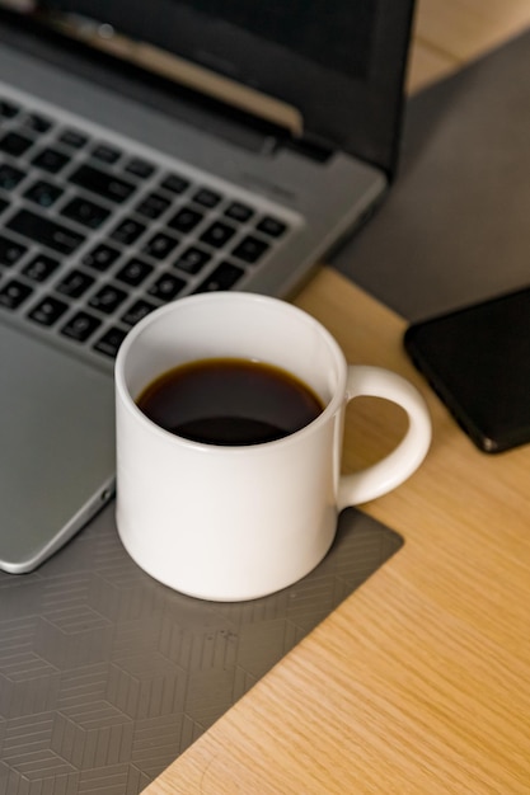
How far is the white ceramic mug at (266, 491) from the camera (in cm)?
77.6
